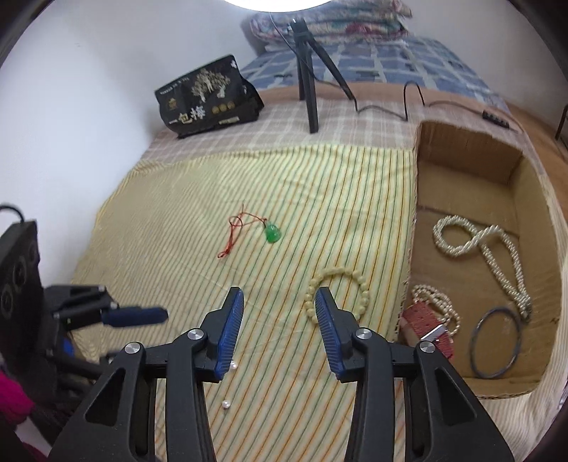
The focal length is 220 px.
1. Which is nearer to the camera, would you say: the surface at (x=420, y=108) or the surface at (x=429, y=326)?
The surface at (x=429, y=326).
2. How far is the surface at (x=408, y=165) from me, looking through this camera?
0.235 m.
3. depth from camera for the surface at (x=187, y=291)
0.241 m.
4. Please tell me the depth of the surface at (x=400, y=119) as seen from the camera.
0.283 m.
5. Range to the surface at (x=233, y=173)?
0.321 m.
